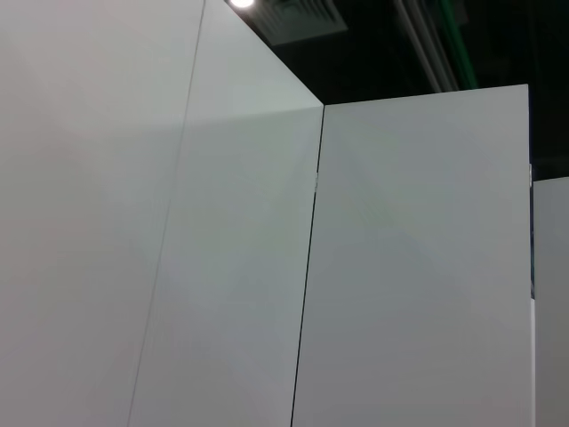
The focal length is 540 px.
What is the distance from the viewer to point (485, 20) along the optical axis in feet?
11.43

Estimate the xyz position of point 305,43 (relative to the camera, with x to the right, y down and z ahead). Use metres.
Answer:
(0.167, -1.079, 3.391)

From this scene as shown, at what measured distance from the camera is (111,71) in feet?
2.16

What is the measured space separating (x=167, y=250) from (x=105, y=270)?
0.364 feet

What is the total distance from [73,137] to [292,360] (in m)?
0.60

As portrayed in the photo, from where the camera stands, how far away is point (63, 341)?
584mm

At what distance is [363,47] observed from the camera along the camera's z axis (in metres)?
3.40

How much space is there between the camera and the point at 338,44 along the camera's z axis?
338.7 cm

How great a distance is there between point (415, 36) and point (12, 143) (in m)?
2.94

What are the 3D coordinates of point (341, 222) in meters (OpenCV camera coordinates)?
(0.128, 0.014, 1.090)

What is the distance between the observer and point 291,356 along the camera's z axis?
3.324 ft

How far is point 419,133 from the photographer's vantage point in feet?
3.54

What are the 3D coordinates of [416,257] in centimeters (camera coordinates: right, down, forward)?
(25.7, 7.7, 101.1)

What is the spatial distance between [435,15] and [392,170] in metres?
2.47

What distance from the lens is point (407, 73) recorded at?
141.39 inches

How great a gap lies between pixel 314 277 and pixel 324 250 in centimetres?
5.9

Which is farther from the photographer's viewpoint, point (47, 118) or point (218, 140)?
point (218, 140)

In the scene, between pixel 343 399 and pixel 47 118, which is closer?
pixel 47 118

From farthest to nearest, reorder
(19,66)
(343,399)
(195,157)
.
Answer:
(343,399)
(195,157)
(19,66)

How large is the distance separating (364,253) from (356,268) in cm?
3.3

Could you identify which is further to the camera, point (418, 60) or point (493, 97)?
point (418, 60)

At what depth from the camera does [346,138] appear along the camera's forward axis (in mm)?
1139

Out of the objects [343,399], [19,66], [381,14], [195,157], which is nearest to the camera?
[19,66]
